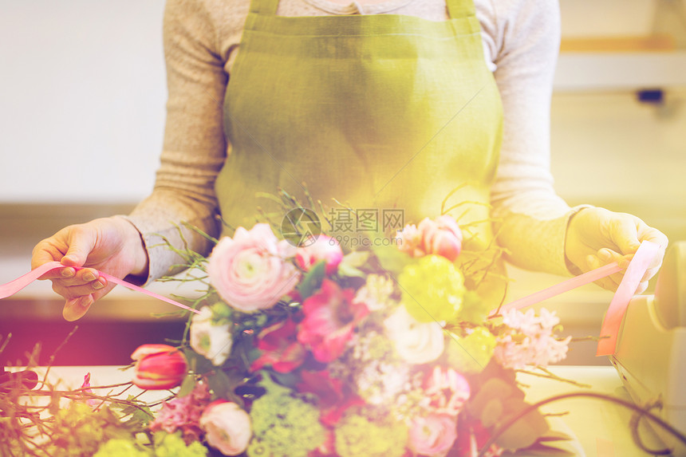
[request] Quick check: width of the pink ranunculus at (252, 269)? Use a full sentence.
[reply] In reality, the pink ranunculus at (252, 269) is 3.0 inches wide.
[request] For this image, determine the depth of the pink ranunculus at (252, 269). Use a full sentence.
[reply] Measured from the camera, the pink ranunculus at (252, 269) is 20.3 inches away.
